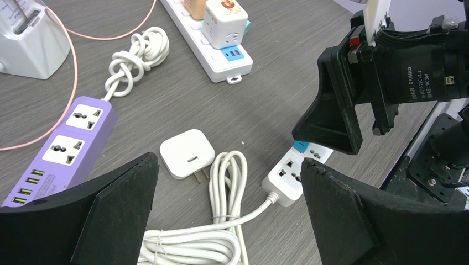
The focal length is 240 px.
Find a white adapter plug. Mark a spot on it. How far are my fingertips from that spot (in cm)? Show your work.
Where the fingertips would meet: at (229, 162), depth ≈ 14.9 cm
White adapter plug: at (186, 150), depth ≈ 32.2 cm
Forward = object depth - fingertip depth = 32.2 - 14.9 = 17.3 cm
Right of the fingertips ≈ -6.1 cm
Down from the fingertips ≈ 0.5 cm
Straight-line distance = sqrt(forward^2 + right^2 + down^2) = sqrt(17.3^2 + (-6.1)^2 + 0.5^2) = 18.4 cm
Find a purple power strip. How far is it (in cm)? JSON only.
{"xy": [61, 167], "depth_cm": 26.7}
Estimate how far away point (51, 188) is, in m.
0.254
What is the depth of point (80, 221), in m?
0.073
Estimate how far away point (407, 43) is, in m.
0.185
